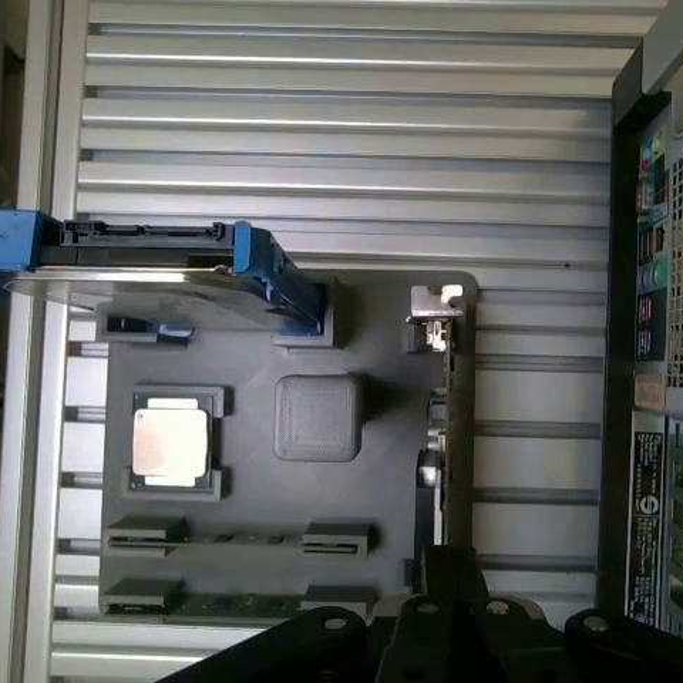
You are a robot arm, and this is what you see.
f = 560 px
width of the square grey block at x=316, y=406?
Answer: about 2.9 centimetres
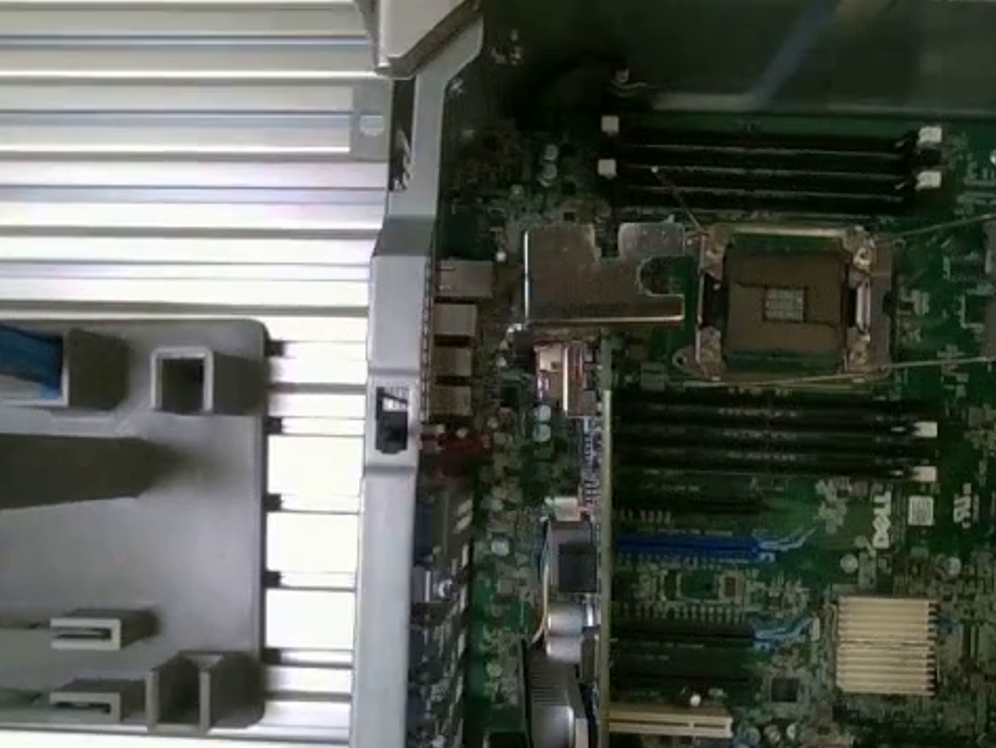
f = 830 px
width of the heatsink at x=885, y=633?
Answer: about 4.6 centimetres
